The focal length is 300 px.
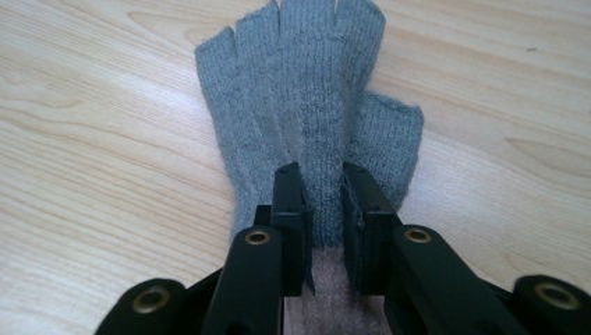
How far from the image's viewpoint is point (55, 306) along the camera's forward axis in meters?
0.13

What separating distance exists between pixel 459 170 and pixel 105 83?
192 millimetres

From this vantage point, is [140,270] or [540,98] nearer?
[140,270]

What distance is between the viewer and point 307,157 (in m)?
0.10

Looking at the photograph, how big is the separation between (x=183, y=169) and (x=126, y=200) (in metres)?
0.03

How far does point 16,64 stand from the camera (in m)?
0.17

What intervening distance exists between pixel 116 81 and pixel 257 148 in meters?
0.11

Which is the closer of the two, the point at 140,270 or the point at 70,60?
the point at 140,270

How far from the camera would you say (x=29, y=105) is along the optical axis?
16.4cm

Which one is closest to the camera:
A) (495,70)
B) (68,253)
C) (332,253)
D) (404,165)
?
(332,253)

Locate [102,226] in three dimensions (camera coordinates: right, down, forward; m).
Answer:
(-0.091, 0.028, 0.143)

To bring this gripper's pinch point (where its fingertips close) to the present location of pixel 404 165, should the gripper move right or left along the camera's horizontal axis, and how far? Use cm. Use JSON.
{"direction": "right", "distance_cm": 3.4}

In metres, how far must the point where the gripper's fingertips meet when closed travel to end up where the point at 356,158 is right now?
0.02

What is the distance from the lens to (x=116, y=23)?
0.18 m

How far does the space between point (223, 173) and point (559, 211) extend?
6.28 inches

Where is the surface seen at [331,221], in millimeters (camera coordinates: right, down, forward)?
(11, 17, 94)

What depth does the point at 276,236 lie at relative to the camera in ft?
0.23

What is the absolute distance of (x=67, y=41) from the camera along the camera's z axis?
176 mm

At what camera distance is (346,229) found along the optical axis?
9.0 centimetres

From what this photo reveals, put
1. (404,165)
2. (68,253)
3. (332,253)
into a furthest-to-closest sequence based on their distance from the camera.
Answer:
1. (68,253)
2. (404,165)
3. (332,253)

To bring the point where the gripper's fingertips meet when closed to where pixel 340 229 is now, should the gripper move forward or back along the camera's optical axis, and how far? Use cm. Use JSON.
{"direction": "back", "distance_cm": 1.9}

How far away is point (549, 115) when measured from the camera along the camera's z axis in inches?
6.10

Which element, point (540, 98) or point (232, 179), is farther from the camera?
point (540, 98)

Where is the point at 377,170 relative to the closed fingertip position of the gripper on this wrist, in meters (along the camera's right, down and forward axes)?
(0.023, -0.005, 0.006)

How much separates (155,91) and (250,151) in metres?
0.08

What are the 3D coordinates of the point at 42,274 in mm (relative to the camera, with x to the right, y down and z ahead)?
(-115, 49, 137)

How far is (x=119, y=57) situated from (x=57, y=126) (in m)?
0.05
